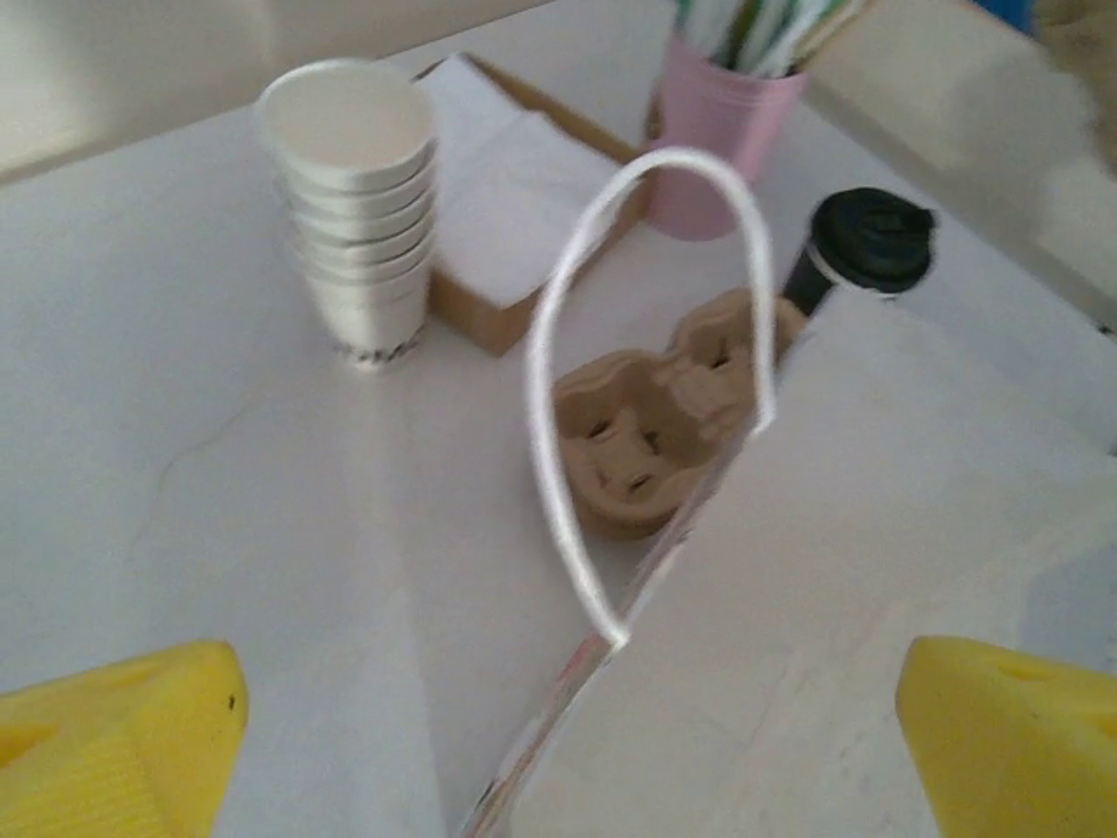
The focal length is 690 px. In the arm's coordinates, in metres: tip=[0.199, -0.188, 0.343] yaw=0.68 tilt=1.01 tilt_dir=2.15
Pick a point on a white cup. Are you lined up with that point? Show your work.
White cup: pixel (346, 123)
Going straight down, the gripper lands at: (479, 797)
Offset right in the image ≈ -0.092 m
Offset up in the image ≈ 0.289 m
Image right, in the arm's axes = (cos(yaw), sin(yaw)) = (cos(0.68), sin(0.68)) = (0.778, 0.629)
Image up, in the arm's axes = (-sin(yaw), cos(yaw)) = (-0.629, 0.778)
Move = offset right × image right + offset up × image up = -0.092 × (0.778, 0.629) + 0.289 × (-0.629, 0.778) = (-0.253, 0.167) m
New position = tip + move = (0.199, -0.188) + (-0.253, 0.167) = (-0.054, -0.021) m
Distance to move = √((-0.253)² + 0.167²) = 0.303 m
Lined up (within 0.02 m)? 0.303 ≥ 0.02, so no
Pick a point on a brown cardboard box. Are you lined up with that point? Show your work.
Brown cardboard box: pixel (494, 327)
Going straight down, the gripper lands at: (479, 797)
Offset right in the image ≈ -0.008 m, after correcting for the viewing angle (in raw pixels, the point is right of the landing spot)
Offset up in the image ≈ 0.291 m
Image right, in the arm's axes = (cos(yaw), sin(yaw)) = (cos(0.68), sin(0.68)) = (0.778, 0.629)
Image up, in the arm's axes = (-sin(yaw), cos(yaw)) = (-0.629, 0.778)
Move = offset right × image right + offset up × image up = -0.008 × (0.778, 0.629) + 0.291 × (-0.629, 0.778) = (-0.189, 0.221) m
New position = tip + move = (0.199, -0.188) + (-0.189, 0.221) = (0.010, 0.033) m
Distance to move = √((-0.189)² + 0.221²) = 0.291 m
Lined up (within 0.02 m)? 0.291 ≥ 0.02, so no
